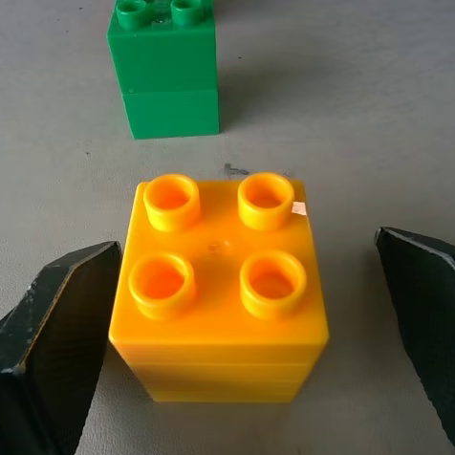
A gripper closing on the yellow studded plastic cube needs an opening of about 35 millimetres.
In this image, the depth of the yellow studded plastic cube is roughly 61 millimetres.
